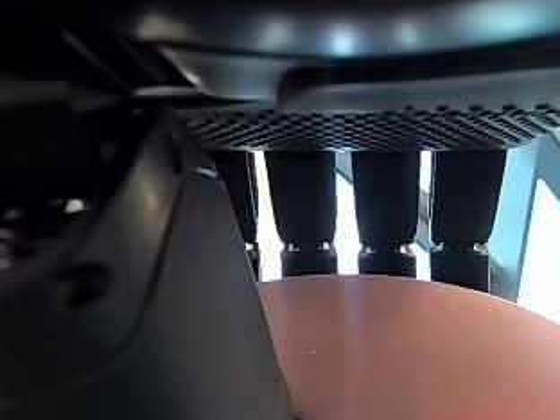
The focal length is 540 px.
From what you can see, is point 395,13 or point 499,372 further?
point 499,372

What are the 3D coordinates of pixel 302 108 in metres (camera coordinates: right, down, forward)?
(0.003, -0.011, 0.062)

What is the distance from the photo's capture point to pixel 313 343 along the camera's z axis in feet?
0.358

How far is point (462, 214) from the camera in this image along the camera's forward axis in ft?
0.392

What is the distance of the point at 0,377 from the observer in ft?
0.162

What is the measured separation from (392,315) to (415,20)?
0.071 meters

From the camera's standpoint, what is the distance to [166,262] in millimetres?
56

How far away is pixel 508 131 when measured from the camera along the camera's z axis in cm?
8.6

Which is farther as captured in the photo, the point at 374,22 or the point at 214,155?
the point at 214,155

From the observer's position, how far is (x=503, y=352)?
0.334ft

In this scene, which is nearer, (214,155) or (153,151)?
(153,151)

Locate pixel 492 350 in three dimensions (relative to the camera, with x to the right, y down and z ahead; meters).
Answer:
(0.042, 0.028, 0.102)

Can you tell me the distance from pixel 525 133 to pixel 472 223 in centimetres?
3.7

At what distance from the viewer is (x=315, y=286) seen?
11.6cm

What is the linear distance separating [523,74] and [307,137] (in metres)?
0.040

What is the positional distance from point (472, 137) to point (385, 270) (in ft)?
0.168

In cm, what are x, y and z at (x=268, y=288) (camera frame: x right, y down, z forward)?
(-0.2, 1.7, 12.0)

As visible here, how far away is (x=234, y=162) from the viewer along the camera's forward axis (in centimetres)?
11.8

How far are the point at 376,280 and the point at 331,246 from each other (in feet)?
0.092

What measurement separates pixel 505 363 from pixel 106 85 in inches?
3.38

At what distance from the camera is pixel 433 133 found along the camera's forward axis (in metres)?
0.090
